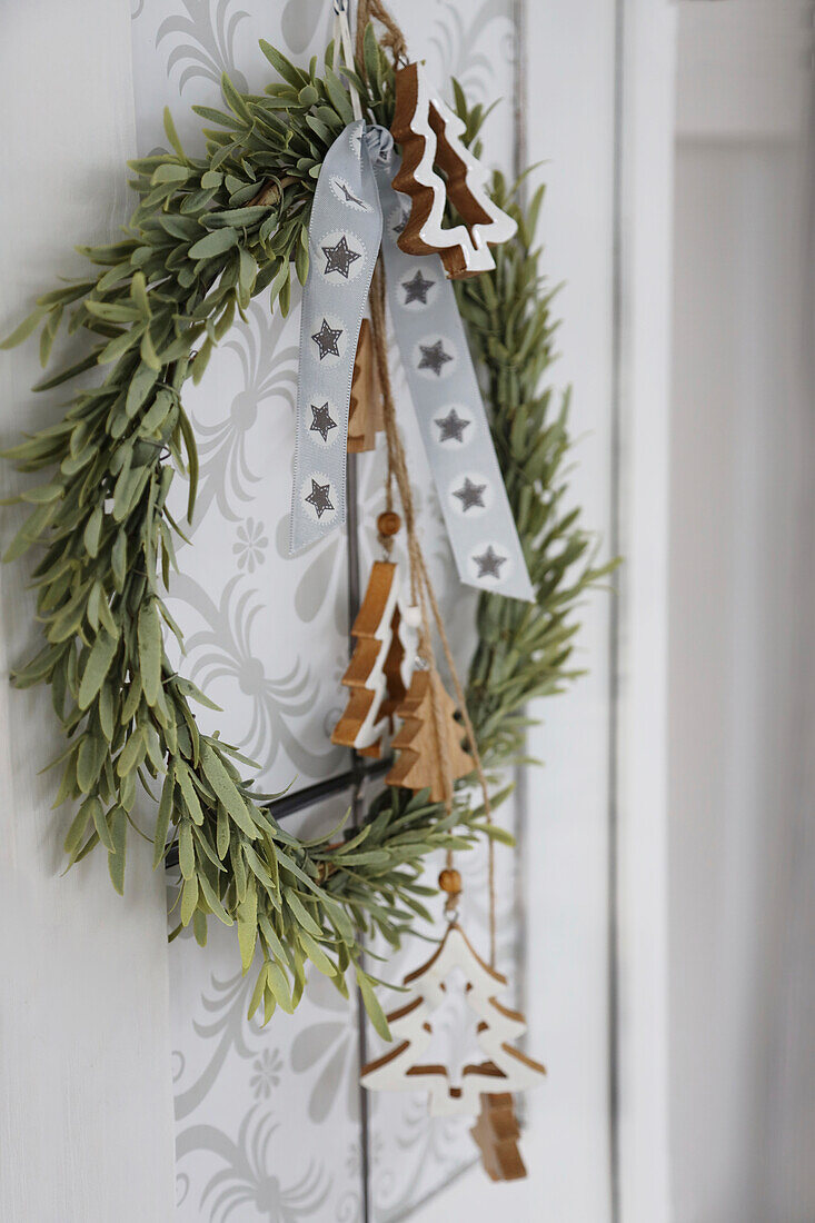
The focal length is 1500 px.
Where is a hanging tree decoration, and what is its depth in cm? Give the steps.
Location: (378, 662)
Opposite edges: (364, 755), (384, 515)
Apparent size = sqrt((384 - 364)^2 + (755 - 515)^2) = 241 px
True size: about 8.9 cm
Depth = focal length * true size / apparent size = 1500 * 8.9 / 241 = 55.4 cm
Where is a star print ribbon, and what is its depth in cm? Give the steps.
Location: (420, 354)
Opposite edges: (331, 148), (464, 582)
Apparent size = sqrt((464 - 331)^2 + (582 - 148)^2) = 454 px
True size: about 15.7 cm
Depth = focal length * true size / apparent size = 1500 * 15.7 / 454 = 51.9 cm
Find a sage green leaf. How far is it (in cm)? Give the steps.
Location: (190, 460)
Opposite edges: (180, 405), (191, 521)
Apparent size = sqrt((191 - 180)^2 + (521 - 405)^2) = 117 px
True size: about 3.6 cm
Depth = focal length * true size / apparent size = 1500 * 3.6 / 117 = 46.2 cm
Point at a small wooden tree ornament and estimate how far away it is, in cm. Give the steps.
Location: (435, 186)
Opposite edges: (405, 66), (474, 274)
Apparent size = sqrt((474 - 405)^2 + (274 - 66)^2) = 219 px
True size: about 7.2 cm
Depth = focal length * true size / apparent size = 1500 * 7.2 / 219 = 49.3 cm
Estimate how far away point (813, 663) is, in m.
0.681
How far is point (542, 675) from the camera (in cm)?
63.9
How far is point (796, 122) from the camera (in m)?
0.658
